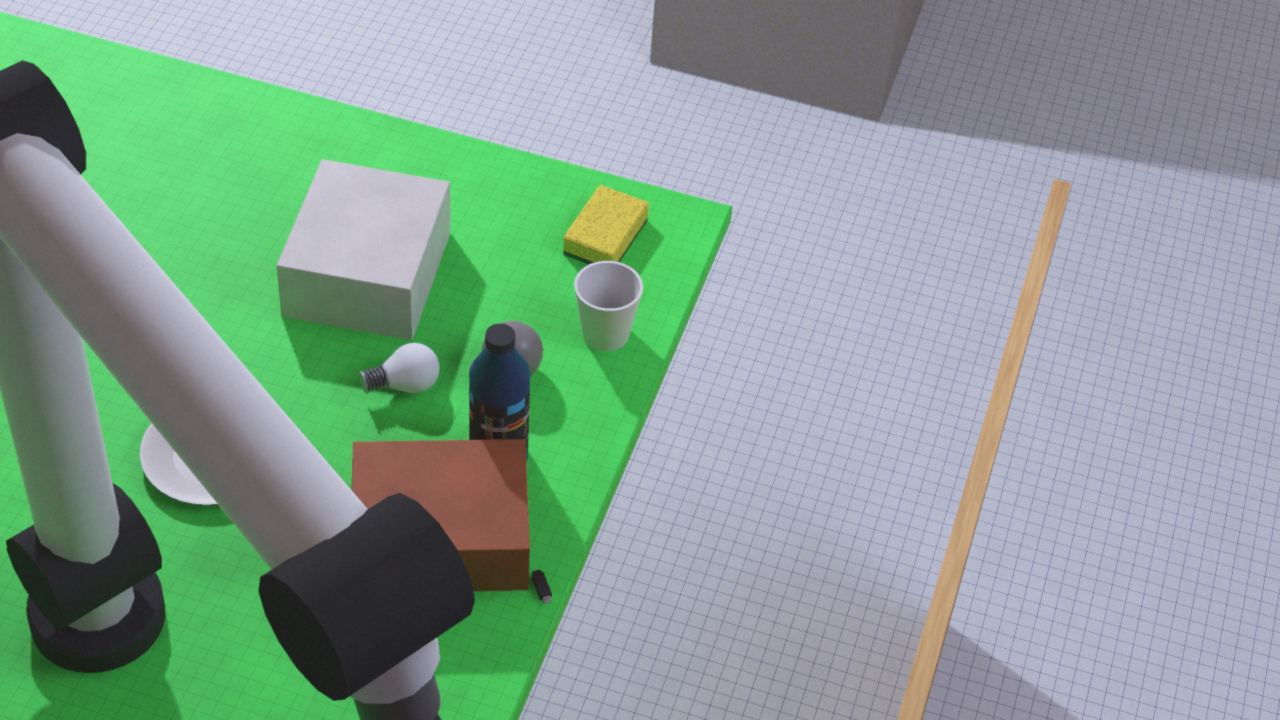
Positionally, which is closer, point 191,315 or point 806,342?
point 191,315

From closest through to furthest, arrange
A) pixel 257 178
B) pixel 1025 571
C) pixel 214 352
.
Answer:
1. pixel 214 352
2. pixel 257 178
3. pixel 1025 571

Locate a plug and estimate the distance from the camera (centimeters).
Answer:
(541, 586), 223.3 centimeters

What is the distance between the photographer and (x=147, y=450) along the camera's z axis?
231.3 centimetres

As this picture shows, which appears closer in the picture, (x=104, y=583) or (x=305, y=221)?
(x=104, y=583)

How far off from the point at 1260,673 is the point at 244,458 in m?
1.94

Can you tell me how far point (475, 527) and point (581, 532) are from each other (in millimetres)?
137

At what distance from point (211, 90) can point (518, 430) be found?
0.70 meters

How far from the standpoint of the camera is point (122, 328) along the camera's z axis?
1.59 metres

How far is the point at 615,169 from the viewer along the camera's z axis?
11.983 feet

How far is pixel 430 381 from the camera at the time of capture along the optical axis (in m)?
2.38

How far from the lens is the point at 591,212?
2.56 metres

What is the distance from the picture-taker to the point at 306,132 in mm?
2665

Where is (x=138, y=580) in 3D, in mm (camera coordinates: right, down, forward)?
(-476, 209, 2111)

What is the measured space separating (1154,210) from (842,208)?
518 mm

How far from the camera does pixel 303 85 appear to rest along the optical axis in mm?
3746

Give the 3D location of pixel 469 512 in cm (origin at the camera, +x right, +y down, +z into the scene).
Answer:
(-17.0, 15.2, 221.2)

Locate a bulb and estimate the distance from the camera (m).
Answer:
(404, 371), 2.365 m

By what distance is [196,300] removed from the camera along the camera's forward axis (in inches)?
97.44
